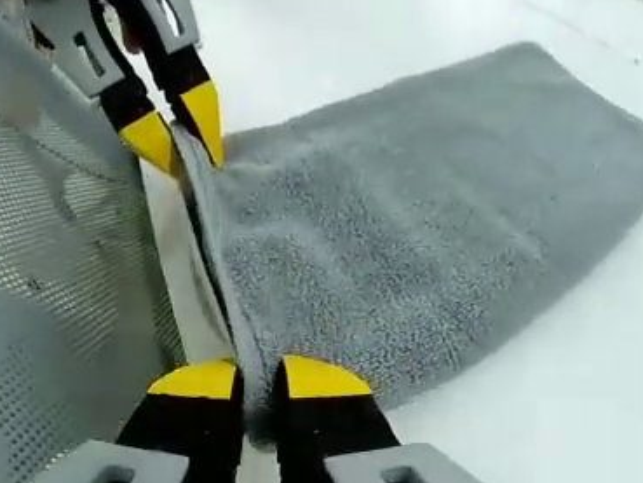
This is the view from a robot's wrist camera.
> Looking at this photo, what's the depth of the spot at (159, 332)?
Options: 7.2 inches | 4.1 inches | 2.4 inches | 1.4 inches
7.2 inches
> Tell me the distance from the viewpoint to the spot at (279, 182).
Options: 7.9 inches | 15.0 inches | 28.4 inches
7.9 inches
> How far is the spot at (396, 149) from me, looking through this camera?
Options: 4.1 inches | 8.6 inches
8.6 inches
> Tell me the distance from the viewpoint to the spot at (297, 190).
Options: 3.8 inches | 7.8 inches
7.8 inches
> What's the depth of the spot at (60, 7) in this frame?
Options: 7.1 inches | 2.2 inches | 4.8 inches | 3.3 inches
4.8 inches
